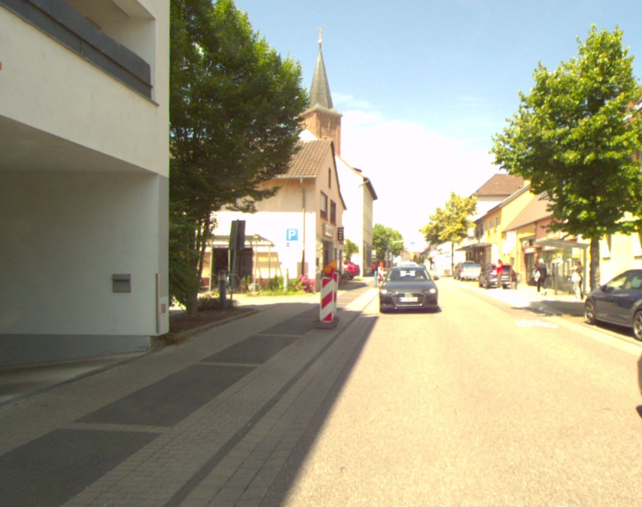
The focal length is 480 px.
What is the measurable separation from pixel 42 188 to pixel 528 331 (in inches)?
408

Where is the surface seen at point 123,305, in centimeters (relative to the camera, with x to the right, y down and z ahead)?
(-329, 92, 893)

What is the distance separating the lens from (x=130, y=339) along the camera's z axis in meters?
8.56

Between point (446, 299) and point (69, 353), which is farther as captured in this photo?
point (446, 299)

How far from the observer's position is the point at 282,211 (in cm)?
2352

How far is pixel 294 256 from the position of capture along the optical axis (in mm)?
23055

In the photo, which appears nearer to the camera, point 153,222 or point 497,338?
point 153,222

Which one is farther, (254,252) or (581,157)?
(254,252)

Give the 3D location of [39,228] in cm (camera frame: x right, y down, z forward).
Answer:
(-455, -38, 890)

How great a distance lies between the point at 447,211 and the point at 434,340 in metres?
48.1

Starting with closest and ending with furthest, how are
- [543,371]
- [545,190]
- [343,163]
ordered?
1. [543,371]
2. [545,190]
3. [343,163]

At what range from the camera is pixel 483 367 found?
7.21 metres

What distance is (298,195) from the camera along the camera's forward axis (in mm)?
23388

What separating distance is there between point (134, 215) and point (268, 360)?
3288 mm

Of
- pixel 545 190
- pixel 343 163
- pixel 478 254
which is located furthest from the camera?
pixel 478 254

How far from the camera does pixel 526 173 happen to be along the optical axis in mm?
12610

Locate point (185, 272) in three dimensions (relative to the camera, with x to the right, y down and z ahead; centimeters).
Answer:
(-255, 40, 998)

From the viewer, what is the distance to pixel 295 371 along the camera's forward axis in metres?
7.39

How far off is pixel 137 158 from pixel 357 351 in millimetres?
4856

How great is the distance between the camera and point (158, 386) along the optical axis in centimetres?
665

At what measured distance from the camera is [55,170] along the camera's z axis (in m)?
7.70

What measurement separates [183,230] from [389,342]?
4.59 metres

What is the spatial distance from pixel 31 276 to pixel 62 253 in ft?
2.09
